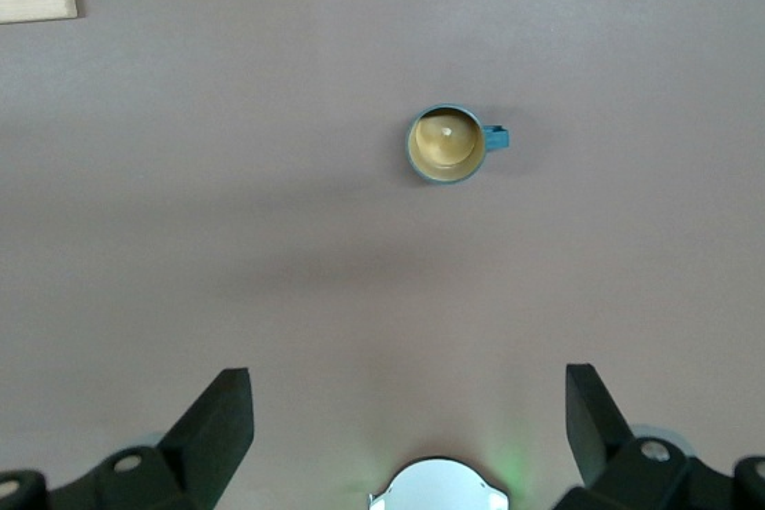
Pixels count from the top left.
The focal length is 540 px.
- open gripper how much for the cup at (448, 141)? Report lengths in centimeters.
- The width of the cup at (448, 141) is 9.2 cm.
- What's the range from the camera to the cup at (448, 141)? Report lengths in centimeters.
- In camera coordinates, the cup at (448, 141) has a depth of 61.6 cm.
